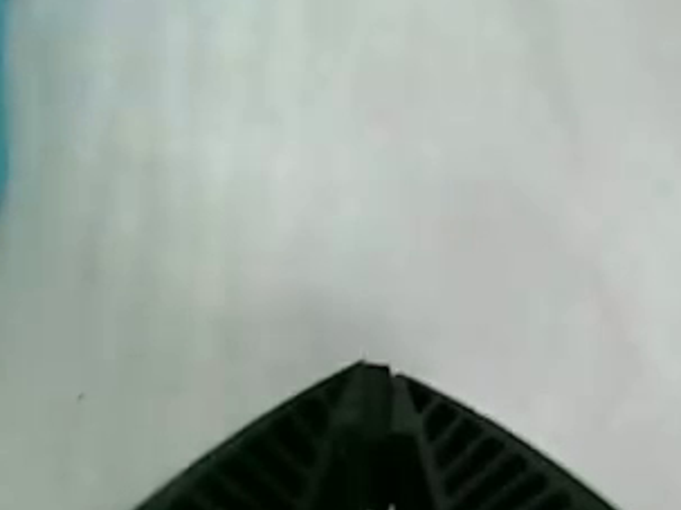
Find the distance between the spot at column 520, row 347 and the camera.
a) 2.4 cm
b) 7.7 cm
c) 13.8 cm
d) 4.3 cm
c
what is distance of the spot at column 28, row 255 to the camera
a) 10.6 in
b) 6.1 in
b
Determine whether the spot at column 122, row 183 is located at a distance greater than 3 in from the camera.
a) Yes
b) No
a
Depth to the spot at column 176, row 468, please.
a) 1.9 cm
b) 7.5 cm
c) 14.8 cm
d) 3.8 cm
c
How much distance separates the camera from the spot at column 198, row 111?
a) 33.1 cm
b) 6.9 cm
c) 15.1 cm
c
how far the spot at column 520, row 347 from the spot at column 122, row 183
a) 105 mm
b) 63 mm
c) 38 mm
b
